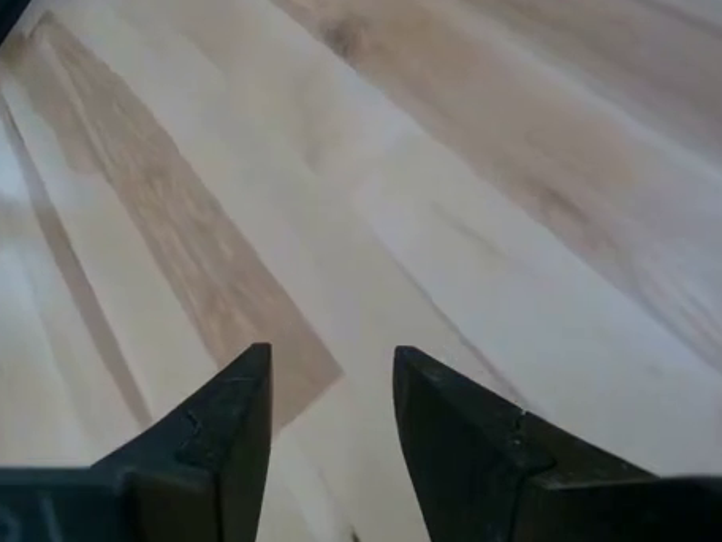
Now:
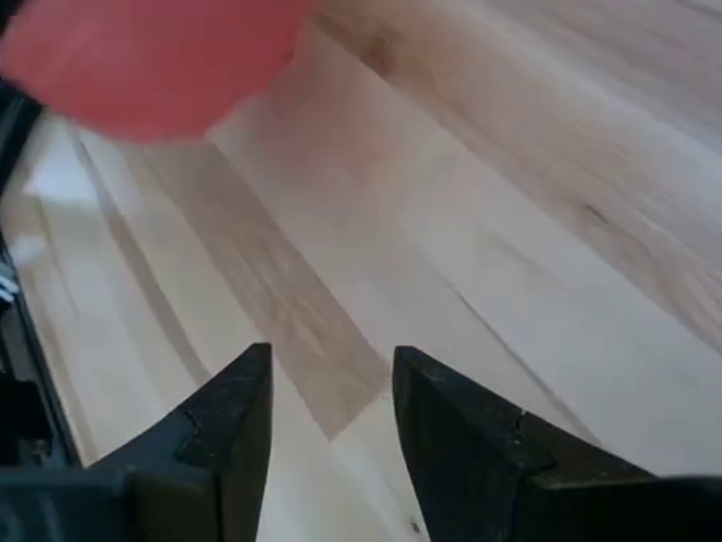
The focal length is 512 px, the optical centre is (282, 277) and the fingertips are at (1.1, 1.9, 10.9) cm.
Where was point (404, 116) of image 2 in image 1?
[365, 99]
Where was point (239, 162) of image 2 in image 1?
[184, 141]
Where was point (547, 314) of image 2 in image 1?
[506, 300]
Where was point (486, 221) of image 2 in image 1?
[446, 205]
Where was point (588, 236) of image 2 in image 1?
[551, 223]
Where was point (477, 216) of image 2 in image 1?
[436, 200]
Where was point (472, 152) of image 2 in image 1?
[434, 138]
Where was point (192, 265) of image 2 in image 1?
[123, 251]
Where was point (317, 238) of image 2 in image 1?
[263, 221]
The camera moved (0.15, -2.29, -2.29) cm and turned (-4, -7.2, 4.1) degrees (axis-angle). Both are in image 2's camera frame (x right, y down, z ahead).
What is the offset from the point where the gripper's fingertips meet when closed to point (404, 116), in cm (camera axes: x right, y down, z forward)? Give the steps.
Same point in image 1: (365, 99)
Lens distortion: small
Without the rotation = (365, 99) rotated by (4, 7.2, -4.1) degrees = (421, 44)
Disparity in y = 44 - 116 = -72 px
Pixels from centre = 44 - 277 = -233 px
Depth = (focal length × move down - pixels from centre × move ahead) / disparity = (512 × (-2.29) - (-233) × (-2.29)) / (-72) = (-1172.48 - 533.57) / (-72) = -1706.05 / (-72) = 23.7 cm
Right of the camera = (x - centre x) × depth / focal length = (404 - 282) × 23.7 / 512 = 5.6 cm
Down from the camera = (y - centre y) × depth / focal length = (116 - 277) × 23.7 / 512 = -7.5 cm
Offset = (right, down, depth) - fingertips = (5.6, -7.5, 23.7) - (1.1, 1.9, 10.9) = (4.5, -9.4, 12.8) cm
Would closing now pinch that exact spot? no
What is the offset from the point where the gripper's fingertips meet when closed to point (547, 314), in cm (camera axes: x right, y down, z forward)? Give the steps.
Same point in image 1: (506, 300)
Lens distortion: small
Without the rotation = (506, 300) rotated by (4, 7.2, -4.1) degrees = (588, 245)
Disparity in y = 245 - 314 = -69 px
Pixels from centre = 245 - 277 = -32 px
Depth = (focal length × move down - pixels from centre × move ahead) / disparity = (512 × (-2.29) - (-32) × (-2.29)) / (-69) = (-1172.48 - 73.28) / (-69) = -1245.76 / (-69) = 18.1 cm
Right of the camera = (x - centre x) × depth / focal length = (547 - 282) × 18.1 / 512 = 9.4 cm
Down from the camera = (y - centre y) × depth / focal length = (314 - 277) × 18.1 / 512 = 1.3 cm
Offset = (right, down, depth) - fingertips = (9.4, 1.3, 18.1) - (1.1, 1.9, 10.9) = (8.3, -0.6, 7.2) cm
Would closing now pinch that exact spot? no
